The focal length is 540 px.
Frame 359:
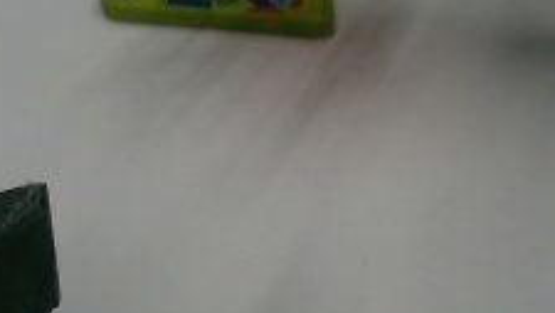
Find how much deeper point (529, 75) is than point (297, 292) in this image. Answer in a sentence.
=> Along the depth axis, point (529, 75) lies beyond point (297, 292) by 0.120 m.
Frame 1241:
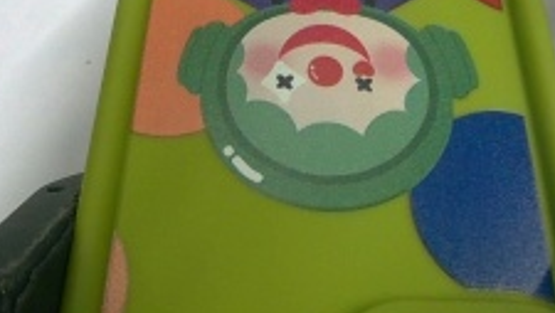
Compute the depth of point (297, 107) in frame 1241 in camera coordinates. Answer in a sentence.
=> The range from the camera to point (297, 107) in frame 1241 is 0.078 m.
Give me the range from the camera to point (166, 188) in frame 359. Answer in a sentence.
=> Relative to the camera, point (166, 188) in frame 359 sits at a depth of 0.261 m.
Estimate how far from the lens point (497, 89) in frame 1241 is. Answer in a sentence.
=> The estimated depth of point (497, 89) in frame 1241 from the camera is 0.079 m.
